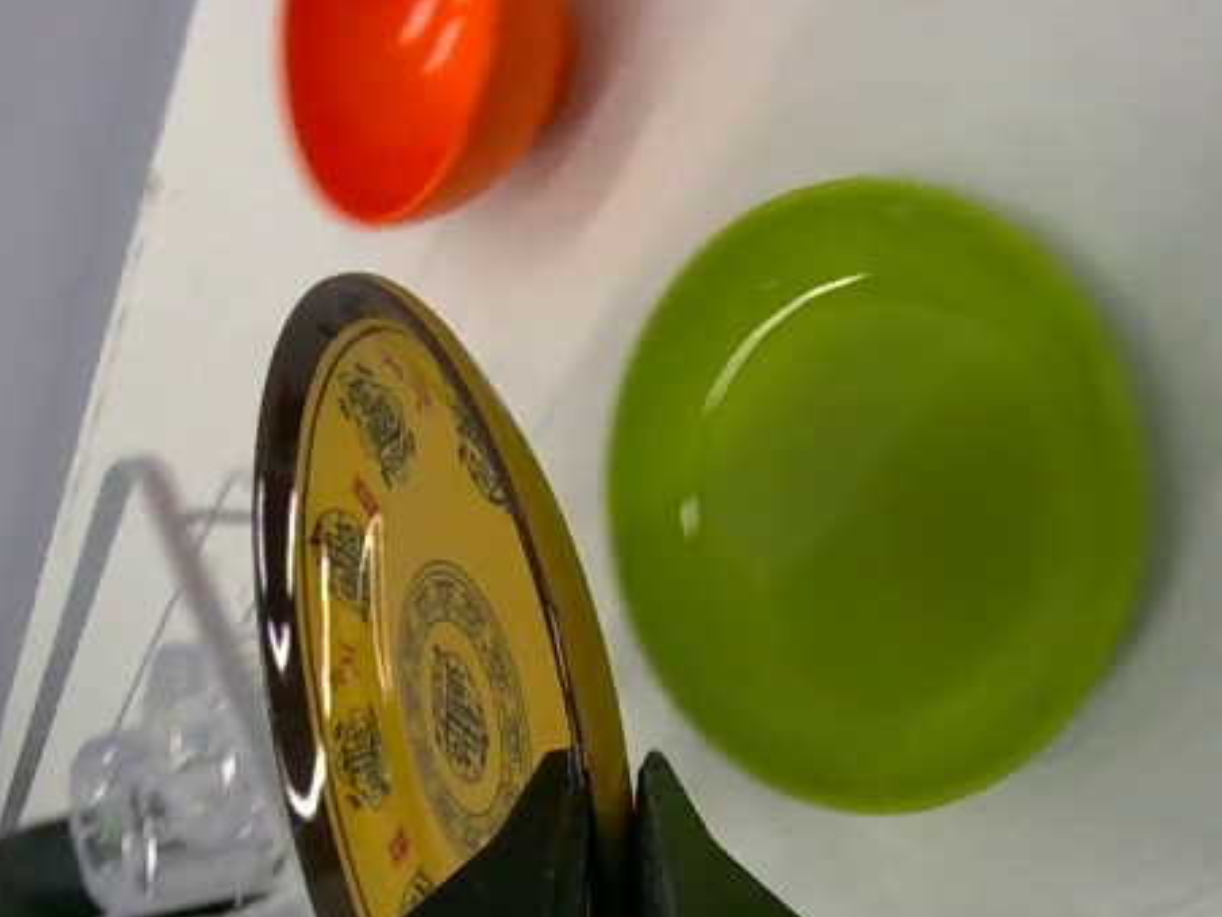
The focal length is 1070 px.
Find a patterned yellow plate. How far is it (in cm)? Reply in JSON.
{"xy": [423, 685], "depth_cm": 19.9}
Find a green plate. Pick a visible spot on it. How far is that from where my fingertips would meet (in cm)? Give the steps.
Where the fingertips would meet: at (609, 745), depth: about 14.9 cm
Green plate: at (882, 493), depth: about 25.8 cm
Forward = object depth - fingertip depth = 25.8 - 14.9 = 10.9 cm
Right of the fingertips: about 6.5 cm
Down from the fingertips: about -4.8 cm
Total distance = sqrt(forward^2 + right^2 + down^2) = sqrt(10.9^2 + 6.5^2 + (-4.8)^2) = 13.6 cm
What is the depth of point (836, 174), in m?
0.26
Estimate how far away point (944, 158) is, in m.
0.24
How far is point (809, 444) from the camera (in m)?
0.27
